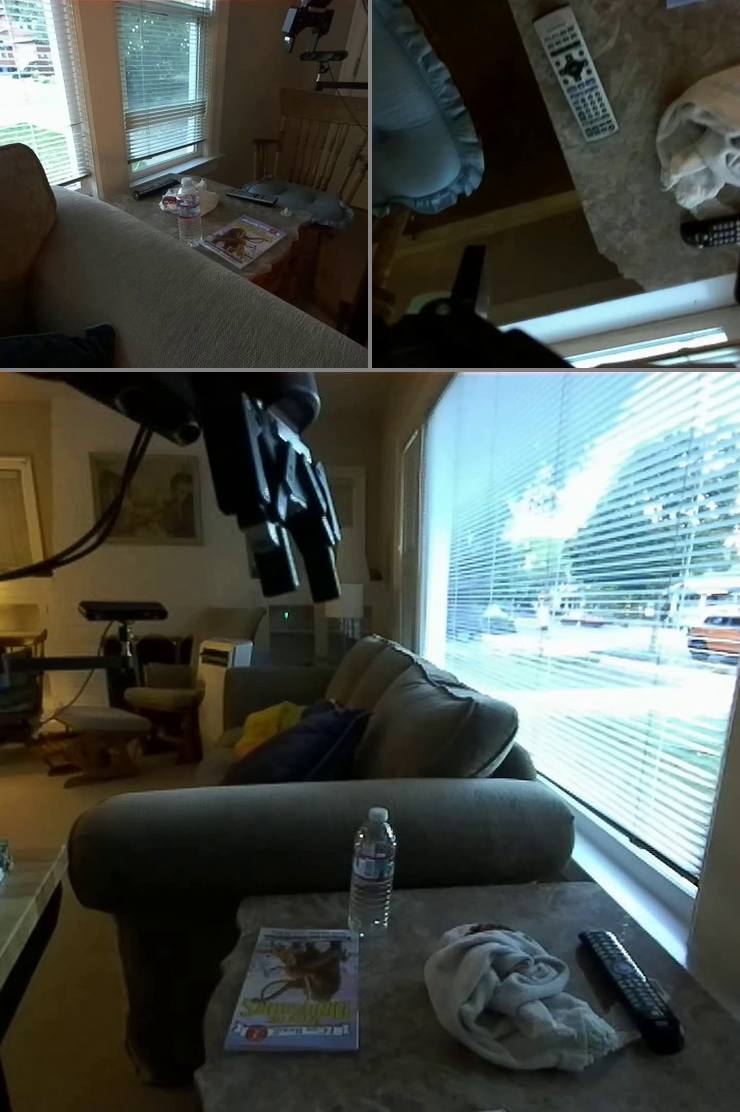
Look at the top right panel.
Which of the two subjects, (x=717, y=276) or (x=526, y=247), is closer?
(x=717, y=276)

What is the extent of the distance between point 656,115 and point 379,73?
0.437 meters

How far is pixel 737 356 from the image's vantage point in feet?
2.830

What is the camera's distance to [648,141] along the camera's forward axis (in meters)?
0.699

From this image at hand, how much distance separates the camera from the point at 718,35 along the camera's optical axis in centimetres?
61.8

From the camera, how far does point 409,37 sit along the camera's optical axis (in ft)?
2.392

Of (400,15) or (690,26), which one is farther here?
(400,15)

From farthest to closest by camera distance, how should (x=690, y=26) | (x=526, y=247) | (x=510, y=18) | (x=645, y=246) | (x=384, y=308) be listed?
(x=526, y=247) > (x=510, y=18) > (x=645, y=246) > (x=384, y=308) > (x=690, y=26)

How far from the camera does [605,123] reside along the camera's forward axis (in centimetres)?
66.5

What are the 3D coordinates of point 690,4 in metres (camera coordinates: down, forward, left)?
(-0.221, 0.597, -0.165)

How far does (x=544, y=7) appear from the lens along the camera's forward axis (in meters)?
0.593

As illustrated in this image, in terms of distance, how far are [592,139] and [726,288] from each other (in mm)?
456

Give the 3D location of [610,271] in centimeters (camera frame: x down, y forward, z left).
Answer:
(19.7, 104.1, -12.0)

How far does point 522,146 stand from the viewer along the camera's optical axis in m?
1.316

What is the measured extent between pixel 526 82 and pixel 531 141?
172 millimetres

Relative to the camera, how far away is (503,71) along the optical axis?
120.2cm

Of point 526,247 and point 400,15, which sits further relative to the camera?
point 526,247

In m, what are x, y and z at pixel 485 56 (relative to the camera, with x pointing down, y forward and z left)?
(-0.321, 1.180, 0.180)

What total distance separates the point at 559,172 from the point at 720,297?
0.587 meters

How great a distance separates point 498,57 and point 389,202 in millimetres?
498

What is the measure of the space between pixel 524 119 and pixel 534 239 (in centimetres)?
32.7

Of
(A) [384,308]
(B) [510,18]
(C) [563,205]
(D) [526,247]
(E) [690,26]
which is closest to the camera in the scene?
(E) [690,26]

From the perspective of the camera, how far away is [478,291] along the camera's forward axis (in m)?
0.126
